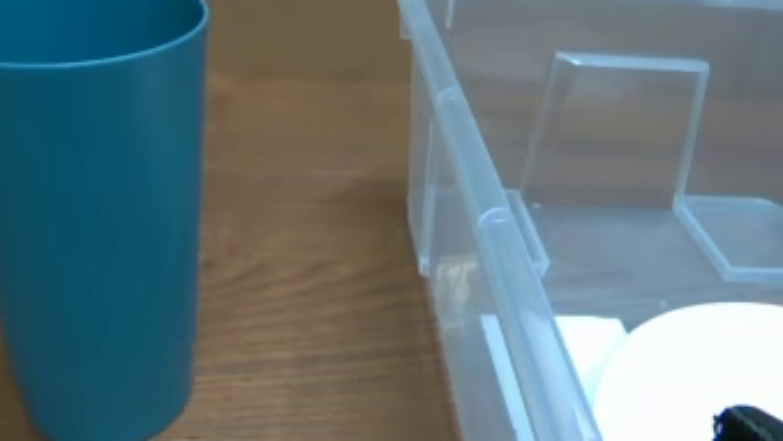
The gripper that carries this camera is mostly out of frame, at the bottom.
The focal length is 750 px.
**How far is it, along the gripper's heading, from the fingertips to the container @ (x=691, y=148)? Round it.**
0.35 meters

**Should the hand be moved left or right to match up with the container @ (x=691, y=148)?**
right

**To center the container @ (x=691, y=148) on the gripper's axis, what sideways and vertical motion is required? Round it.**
0.21 meters to the right, 0.12 meters down

